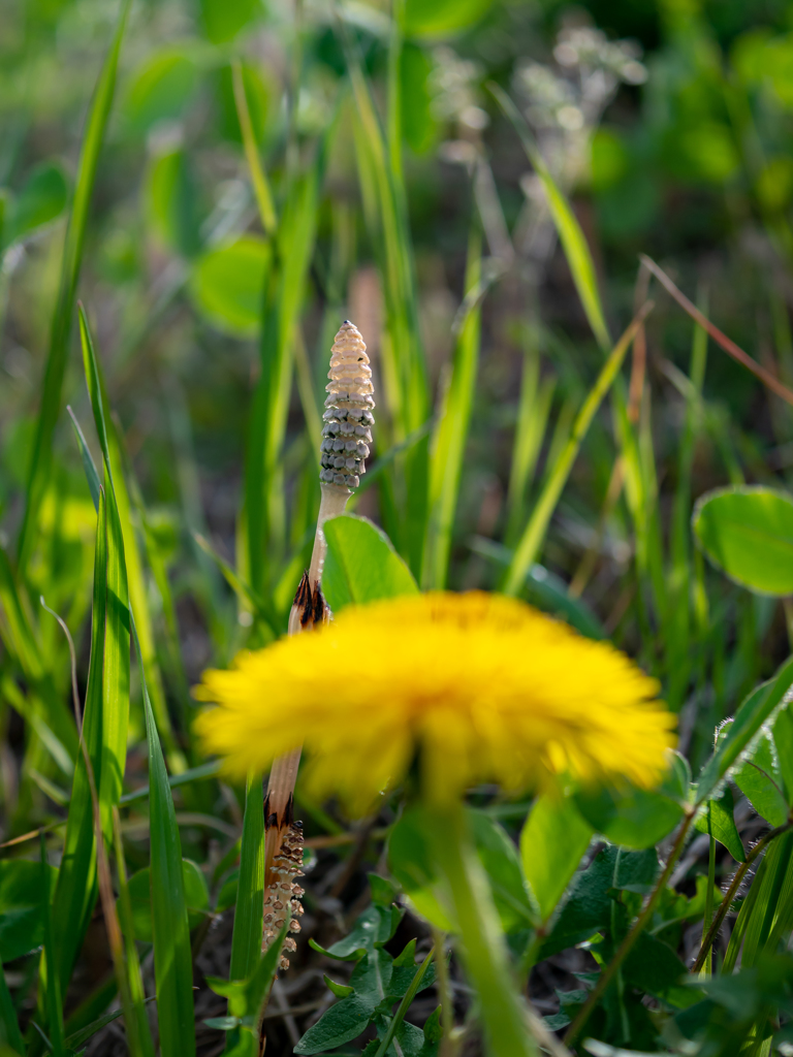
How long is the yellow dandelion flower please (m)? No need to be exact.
0.04
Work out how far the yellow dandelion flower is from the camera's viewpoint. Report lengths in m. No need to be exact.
0.11
